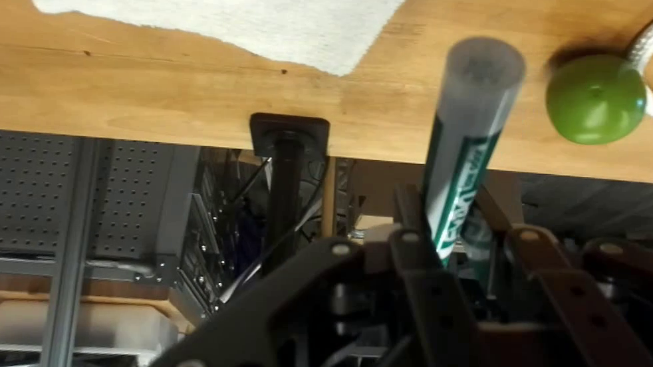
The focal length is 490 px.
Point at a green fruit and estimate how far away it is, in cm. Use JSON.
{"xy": [595, 90], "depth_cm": 33.1}
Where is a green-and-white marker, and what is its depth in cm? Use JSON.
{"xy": [447, 183], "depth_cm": 13.8}
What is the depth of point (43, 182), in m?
1.079
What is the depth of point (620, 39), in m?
0.344
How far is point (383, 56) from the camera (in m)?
0.376
